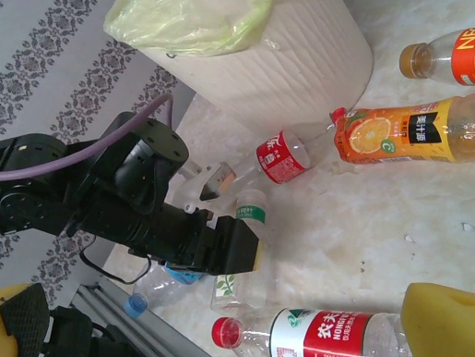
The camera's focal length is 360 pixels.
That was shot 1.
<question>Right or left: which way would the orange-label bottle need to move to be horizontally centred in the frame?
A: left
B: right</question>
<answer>A: left</answer>
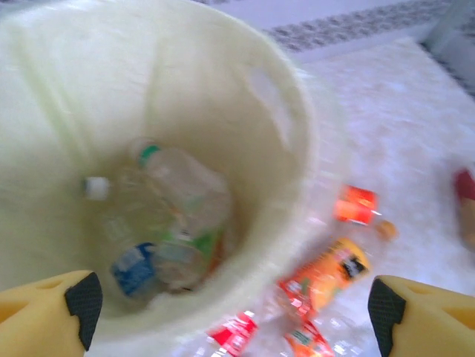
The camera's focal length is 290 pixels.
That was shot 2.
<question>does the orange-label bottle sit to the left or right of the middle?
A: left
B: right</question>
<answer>B: right</answer>
